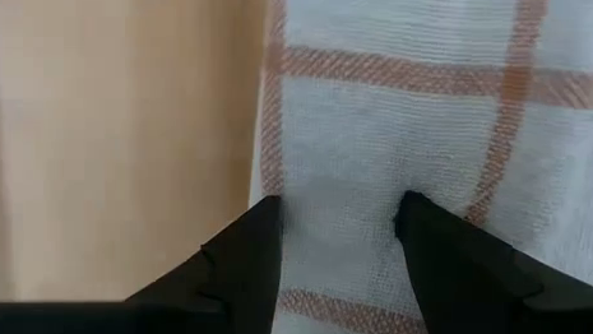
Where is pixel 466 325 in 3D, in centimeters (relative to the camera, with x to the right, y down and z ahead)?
(3.0, 2.8, 7.3)

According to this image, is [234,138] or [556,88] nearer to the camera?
[556,88]

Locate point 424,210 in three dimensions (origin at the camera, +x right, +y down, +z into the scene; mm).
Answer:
(29, 10, 94)

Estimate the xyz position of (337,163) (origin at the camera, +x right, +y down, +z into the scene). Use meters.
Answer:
(0.011, -0.001, 0.107)

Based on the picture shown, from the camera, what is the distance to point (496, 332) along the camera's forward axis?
0.209ft

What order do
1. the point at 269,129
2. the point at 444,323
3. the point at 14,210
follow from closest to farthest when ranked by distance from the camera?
the point at 444,323 < the point at 269,129 < the point at 14,210

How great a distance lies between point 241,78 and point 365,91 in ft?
0.109

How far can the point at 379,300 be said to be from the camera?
0.114 m

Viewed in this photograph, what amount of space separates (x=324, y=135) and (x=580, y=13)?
2.52 inches

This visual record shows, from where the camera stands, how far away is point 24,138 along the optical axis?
0.418 feet

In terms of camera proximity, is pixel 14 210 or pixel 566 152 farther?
pixel 14 210

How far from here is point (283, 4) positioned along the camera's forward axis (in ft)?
0.328

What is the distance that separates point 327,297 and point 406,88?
0.201 feet

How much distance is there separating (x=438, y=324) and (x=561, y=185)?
0.046m

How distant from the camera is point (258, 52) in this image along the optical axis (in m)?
0.107

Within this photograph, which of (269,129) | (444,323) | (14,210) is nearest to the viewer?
(444,323)

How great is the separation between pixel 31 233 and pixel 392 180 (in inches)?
4.61

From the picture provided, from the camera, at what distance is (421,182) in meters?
0.104

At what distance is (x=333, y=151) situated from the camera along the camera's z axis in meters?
0.106

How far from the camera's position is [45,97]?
0.122 m

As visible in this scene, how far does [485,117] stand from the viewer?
3.83 inches

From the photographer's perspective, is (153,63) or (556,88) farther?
(153,63)

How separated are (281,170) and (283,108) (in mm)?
16
